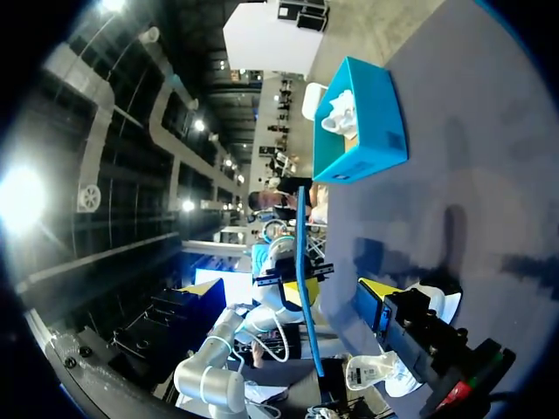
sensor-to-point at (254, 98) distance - 21ft
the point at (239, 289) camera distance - 6ft
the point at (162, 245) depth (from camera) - 16ft
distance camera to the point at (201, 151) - 22ft
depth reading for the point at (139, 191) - 13ft
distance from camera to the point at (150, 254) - 14ft
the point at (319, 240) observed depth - 10ft
